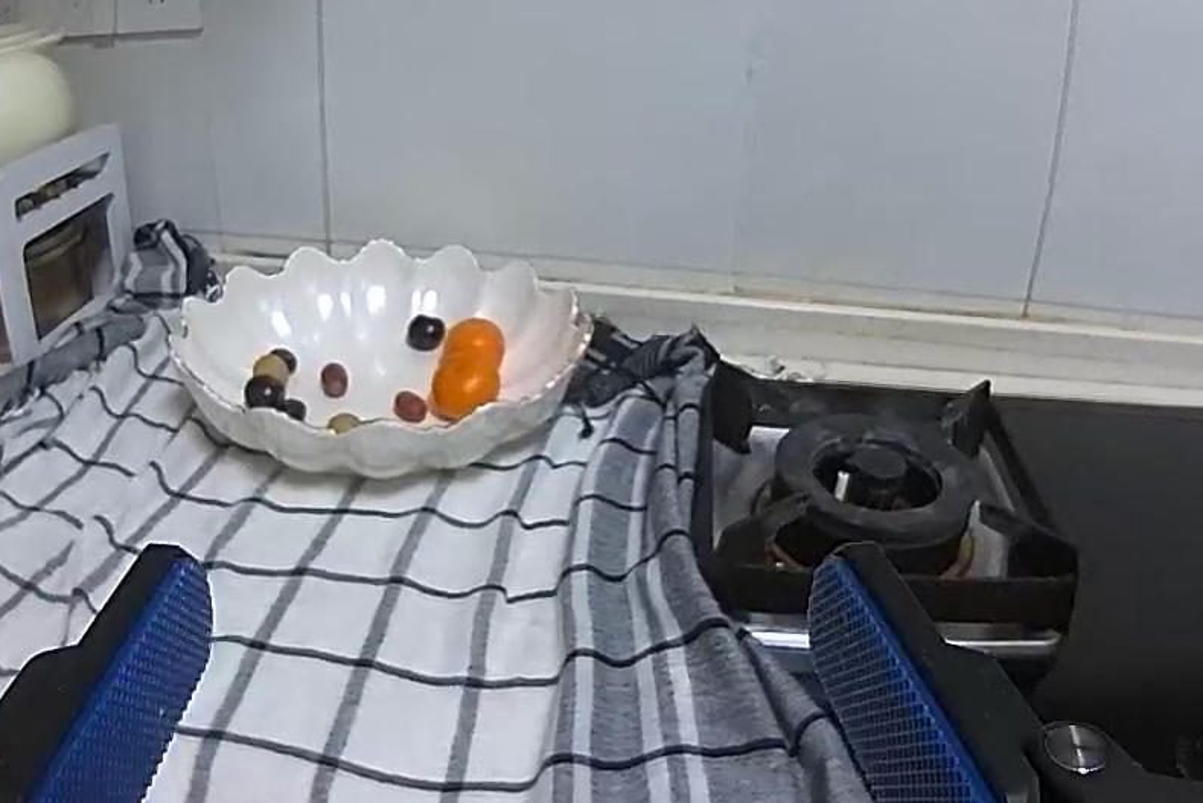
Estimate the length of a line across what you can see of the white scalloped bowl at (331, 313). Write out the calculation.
Real size ~ 26.8 cm
Opposite edges: (172, 342), (570, 375)
Size in pixels = sqrt((570 - 172)**2 + (375 - 342)**2) = 399 px
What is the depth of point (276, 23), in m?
0.719
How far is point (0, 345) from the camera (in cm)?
67.7
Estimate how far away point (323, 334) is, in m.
0.705
